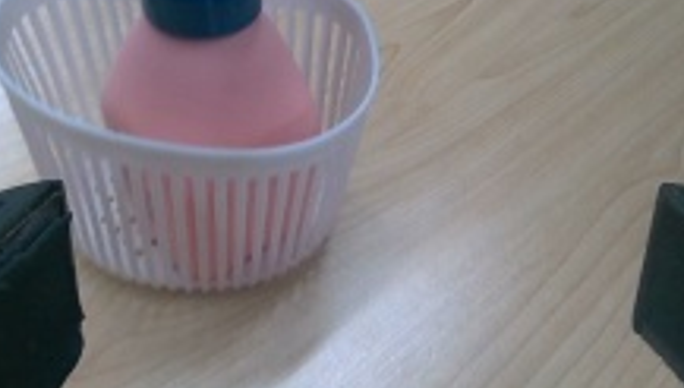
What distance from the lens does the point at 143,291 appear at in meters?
0.281

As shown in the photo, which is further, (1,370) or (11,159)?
(11,159)

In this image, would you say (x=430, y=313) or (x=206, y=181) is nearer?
(x=206, y=181)

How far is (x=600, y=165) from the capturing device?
352 millimetres

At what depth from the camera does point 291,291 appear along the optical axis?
0.288m

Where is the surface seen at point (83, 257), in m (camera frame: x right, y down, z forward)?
(-0.111, 0.027, 0.288)

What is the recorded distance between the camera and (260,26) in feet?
0.720

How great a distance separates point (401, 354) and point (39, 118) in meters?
0.161

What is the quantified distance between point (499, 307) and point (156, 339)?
0.471ft

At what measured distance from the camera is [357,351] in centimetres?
27.3

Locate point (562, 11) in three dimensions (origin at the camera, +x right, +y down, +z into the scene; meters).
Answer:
(0.136, -0.112, 0.434)

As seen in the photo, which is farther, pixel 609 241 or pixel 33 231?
pixel 609 241

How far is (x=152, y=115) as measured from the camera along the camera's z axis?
22.2 centimetres

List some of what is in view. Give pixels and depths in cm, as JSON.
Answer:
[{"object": "white slotted plastic basket", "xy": [190, 219], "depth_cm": 23.5}]

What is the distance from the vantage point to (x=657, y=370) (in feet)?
0.923

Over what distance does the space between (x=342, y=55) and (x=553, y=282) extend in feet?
0.444

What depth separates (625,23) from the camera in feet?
1.415

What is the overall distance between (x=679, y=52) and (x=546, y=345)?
230mm
